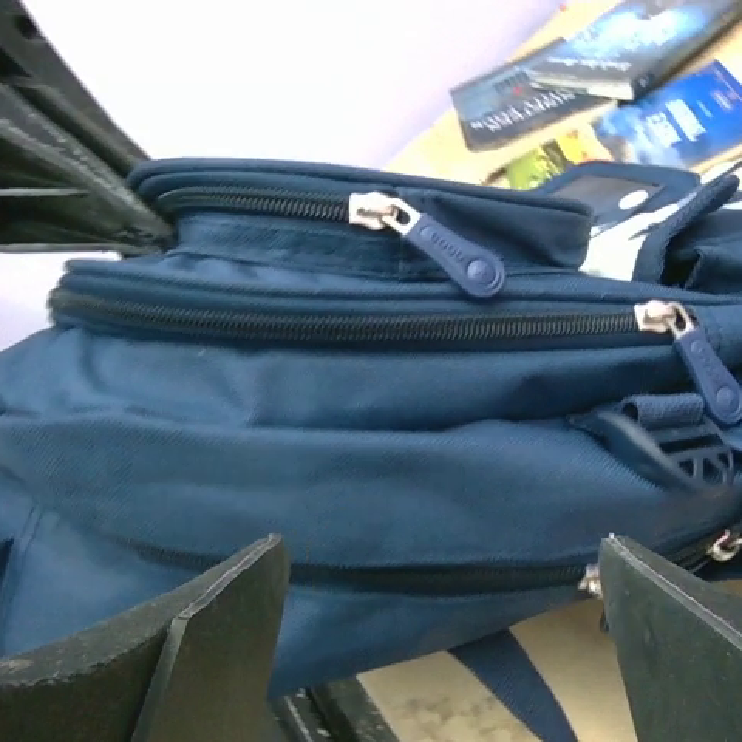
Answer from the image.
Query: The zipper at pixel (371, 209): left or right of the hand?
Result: left
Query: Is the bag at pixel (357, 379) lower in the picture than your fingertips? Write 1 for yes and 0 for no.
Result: 0
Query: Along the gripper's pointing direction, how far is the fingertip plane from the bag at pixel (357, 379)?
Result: 62 millimeters
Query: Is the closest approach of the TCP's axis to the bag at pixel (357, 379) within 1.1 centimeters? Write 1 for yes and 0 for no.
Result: 0
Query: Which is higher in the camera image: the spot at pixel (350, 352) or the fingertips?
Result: the spot at pixel (350, 352)
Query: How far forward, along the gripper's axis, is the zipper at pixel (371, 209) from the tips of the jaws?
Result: 93 millimeters
